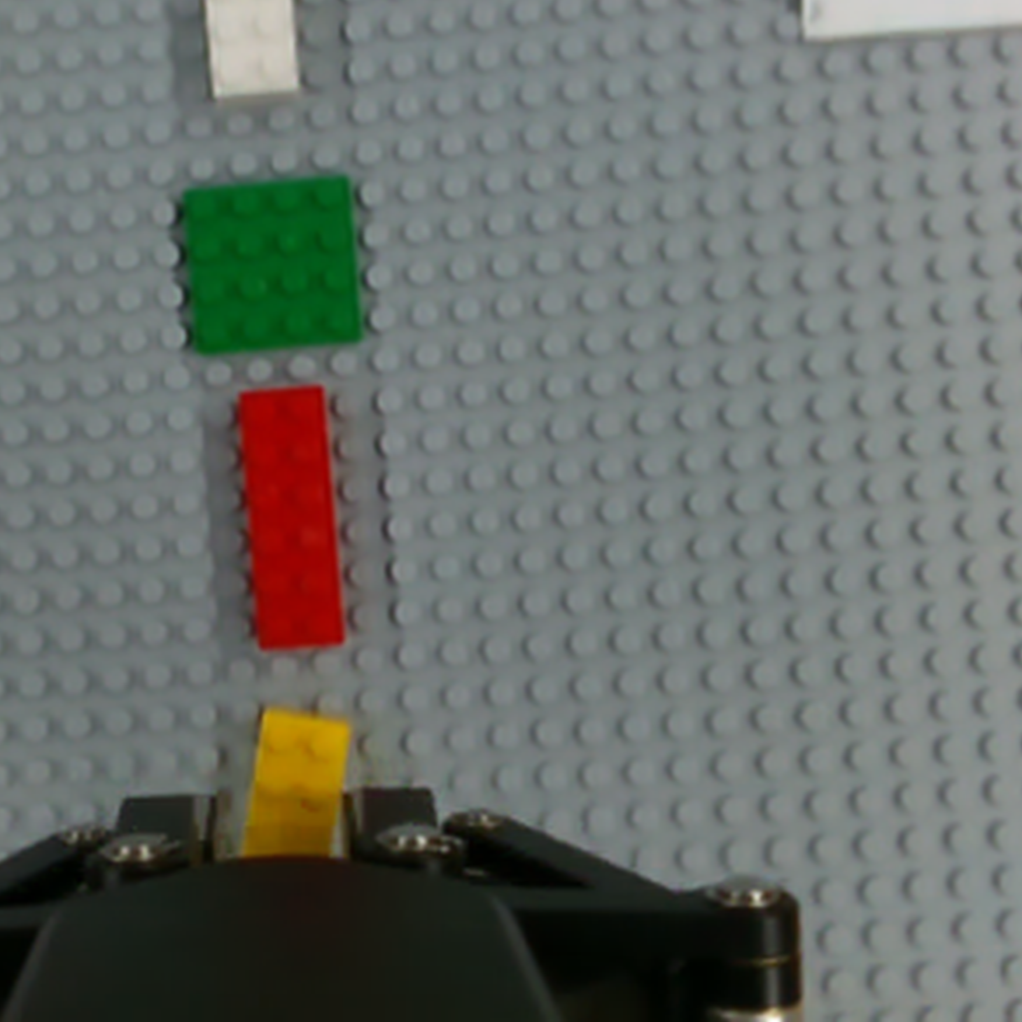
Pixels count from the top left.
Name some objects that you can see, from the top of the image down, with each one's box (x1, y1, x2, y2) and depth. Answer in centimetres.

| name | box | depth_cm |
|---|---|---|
| green lego brick | [182, 175, 364, 354] | 29.6 |
| red lego brick | [238, 385, 346, 651] | 28.9 |

